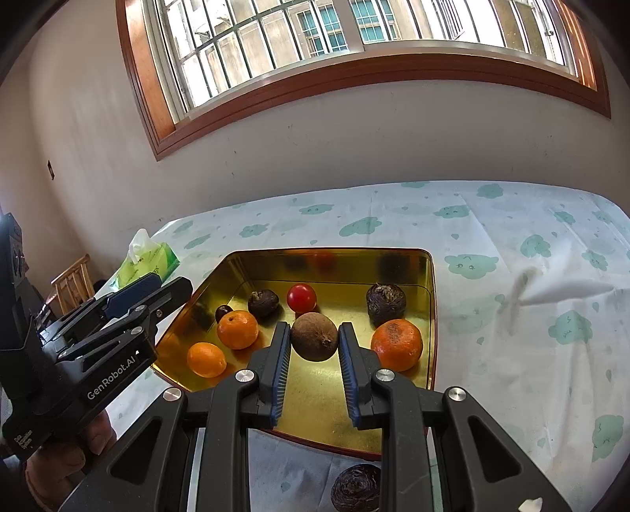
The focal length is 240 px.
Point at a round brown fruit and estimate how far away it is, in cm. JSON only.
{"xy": [314, 331], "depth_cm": 10.9}
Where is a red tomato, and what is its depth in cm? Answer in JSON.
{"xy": [300, 297], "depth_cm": 23.6}
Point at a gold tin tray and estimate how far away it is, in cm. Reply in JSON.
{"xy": [314, 418], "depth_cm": 16.0}
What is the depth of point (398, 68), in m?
0.368
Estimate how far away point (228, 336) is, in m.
0.217
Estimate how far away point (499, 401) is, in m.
0.119
